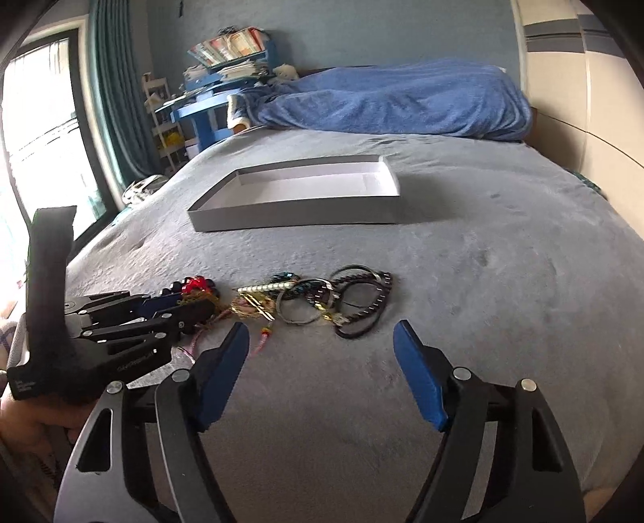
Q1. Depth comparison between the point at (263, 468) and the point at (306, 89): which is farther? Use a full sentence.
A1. Given the point at (263, 468) and the point at (306, 89), the farther one from the lens is the point at (306, 89).

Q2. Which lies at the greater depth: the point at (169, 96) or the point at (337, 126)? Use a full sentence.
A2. Out of the point at (169, 96) and the point at (337, 126), the one further from the camera is the point at (169, 96).

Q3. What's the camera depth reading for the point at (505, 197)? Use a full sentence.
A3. Looking through the camera, the point at (505, 197) is about 33.2 cm away.

